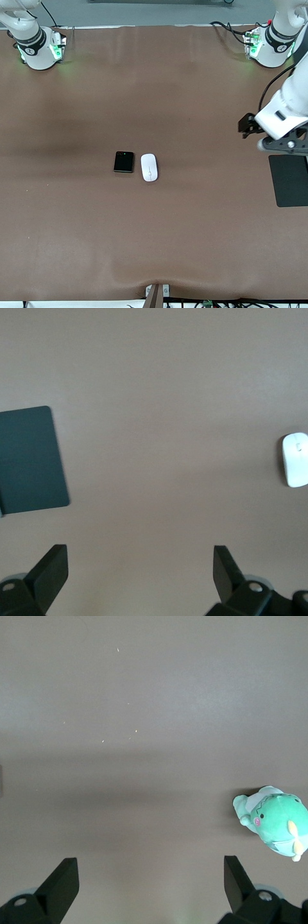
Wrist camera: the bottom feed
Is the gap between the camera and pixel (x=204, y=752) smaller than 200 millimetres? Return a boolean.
false
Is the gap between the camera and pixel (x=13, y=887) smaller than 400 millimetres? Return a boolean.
false
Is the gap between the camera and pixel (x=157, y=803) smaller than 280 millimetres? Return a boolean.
false
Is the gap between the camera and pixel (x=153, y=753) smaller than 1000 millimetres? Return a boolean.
true
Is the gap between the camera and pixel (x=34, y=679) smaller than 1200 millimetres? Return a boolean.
true
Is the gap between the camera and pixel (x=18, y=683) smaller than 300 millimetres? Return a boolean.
false
